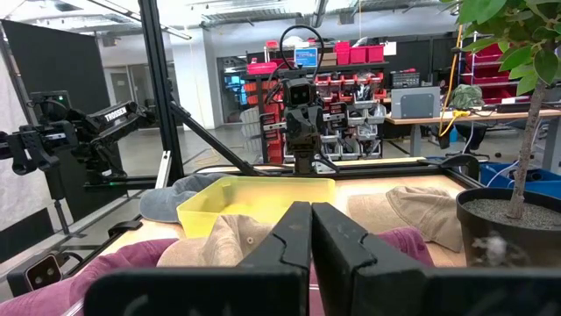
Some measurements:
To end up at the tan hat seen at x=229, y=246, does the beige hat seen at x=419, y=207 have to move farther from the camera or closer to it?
Closer

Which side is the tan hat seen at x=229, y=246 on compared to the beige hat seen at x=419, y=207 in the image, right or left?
Left

